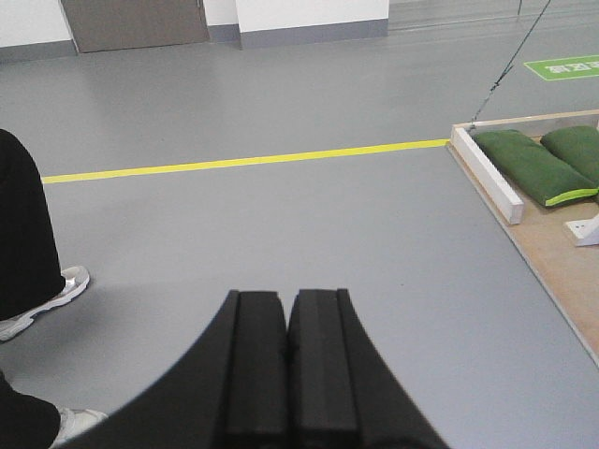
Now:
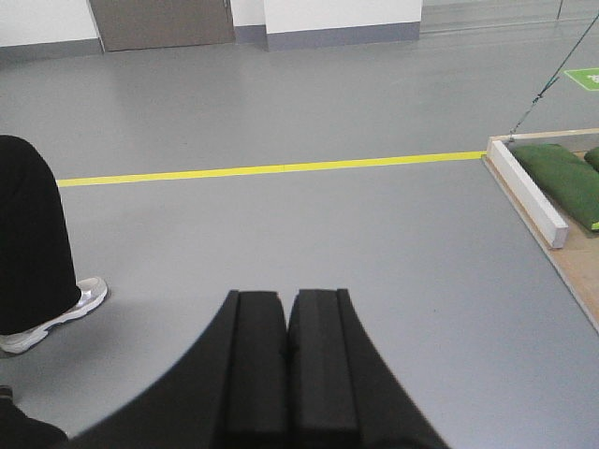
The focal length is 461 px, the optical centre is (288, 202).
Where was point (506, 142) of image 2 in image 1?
[468, 129]
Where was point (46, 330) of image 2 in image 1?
[32, 317]
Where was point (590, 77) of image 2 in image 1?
[547, 67]
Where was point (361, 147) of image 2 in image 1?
[334, 138]
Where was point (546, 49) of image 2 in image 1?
[507, 42]
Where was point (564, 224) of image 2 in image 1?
[520, 202]
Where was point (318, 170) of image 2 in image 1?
[293, 161]
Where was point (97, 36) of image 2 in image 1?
[71, 37]
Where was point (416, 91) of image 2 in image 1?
[385, 84]
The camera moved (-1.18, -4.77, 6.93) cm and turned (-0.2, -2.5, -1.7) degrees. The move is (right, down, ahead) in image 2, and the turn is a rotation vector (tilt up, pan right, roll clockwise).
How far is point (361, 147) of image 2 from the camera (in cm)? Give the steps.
In image 1: (334, 138)
Lens distortion: small
With the camera's turn undone = (334, 138) rotated by (0.2, 2.5, 1.7) degrees = (356, 138)
Shift in y = 138 - 147 = -9 px, too small to triangulate
Estimated depth ≈ 192.5 cm
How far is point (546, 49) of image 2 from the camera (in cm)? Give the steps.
In image 1: (507, 42)
Lens distortion: small
With the camera's turn undone = (507, 42) rotated by (0.2, 2.5, 1.7) degrees = (537, 44)
Shift in x = 537 - 546 = -9 px, too small to triangulate
Estimated depth ≈ 261.4 cm
